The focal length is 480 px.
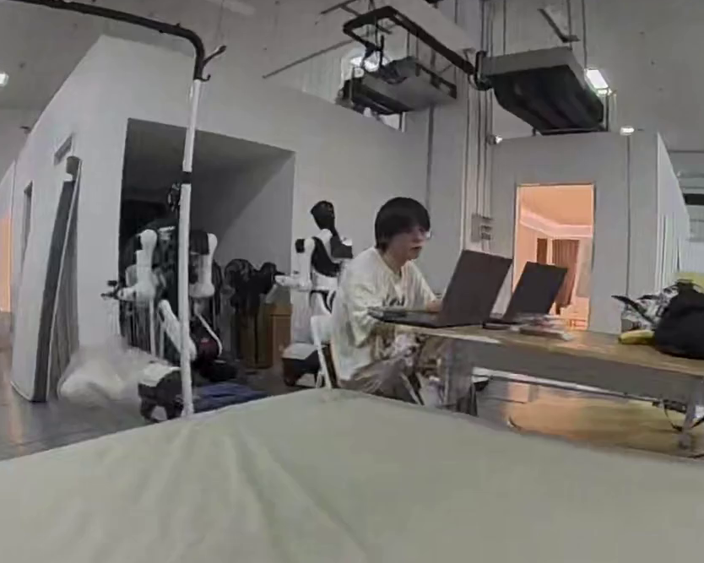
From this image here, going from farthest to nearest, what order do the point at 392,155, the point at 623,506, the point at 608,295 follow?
the point at 392,155 > the point at 608,295 > the point at 623,506

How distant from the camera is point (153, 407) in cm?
273.0

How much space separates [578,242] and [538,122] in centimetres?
172.2

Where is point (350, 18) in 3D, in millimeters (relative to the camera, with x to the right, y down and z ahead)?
(-125, -3401, 5710)

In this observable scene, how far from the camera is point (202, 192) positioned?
5.973 meters

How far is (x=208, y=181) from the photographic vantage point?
5.900m

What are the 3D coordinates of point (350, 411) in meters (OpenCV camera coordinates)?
(-0.006, 0.293, 1.065)

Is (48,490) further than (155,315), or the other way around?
(155,315)

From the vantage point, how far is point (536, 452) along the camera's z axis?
2.599ft

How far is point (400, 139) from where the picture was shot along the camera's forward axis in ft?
20.767

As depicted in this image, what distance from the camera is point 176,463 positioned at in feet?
2.283

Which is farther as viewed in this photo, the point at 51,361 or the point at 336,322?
the point at 51,361

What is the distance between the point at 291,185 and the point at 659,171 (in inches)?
177.46

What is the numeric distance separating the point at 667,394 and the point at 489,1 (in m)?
6.422

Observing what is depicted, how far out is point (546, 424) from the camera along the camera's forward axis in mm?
1437

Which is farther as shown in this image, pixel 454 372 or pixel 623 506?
pixel 454 372

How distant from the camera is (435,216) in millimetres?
6334

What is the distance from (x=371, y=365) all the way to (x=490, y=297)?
621 millimetres

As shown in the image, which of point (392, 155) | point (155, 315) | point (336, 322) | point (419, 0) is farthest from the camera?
point (392, 155)

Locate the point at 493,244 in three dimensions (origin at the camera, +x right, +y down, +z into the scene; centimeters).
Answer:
(190.8, -54.7, 640.5)

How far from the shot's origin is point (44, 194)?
3902 millimetres

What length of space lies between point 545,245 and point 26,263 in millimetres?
6303

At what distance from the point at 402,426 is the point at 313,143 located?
4.818 meters
